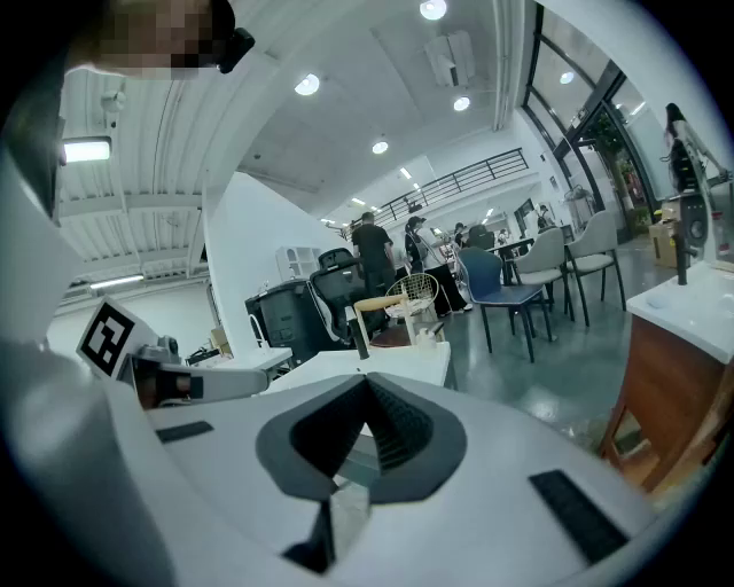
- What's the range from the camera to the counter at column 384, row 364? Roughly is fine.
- 63 cm
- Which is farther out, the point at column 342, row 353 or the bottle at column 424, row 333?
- the point at column 342, row 353
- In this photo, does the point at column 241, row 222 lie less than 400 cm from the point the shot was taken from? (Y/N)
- Y
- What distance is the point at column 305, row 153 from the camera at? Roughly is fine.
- 475 cm
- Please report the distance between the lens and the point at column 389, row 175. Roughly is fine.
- 647 cm
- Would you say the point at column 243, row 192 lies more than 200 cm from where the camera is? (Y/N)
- Y
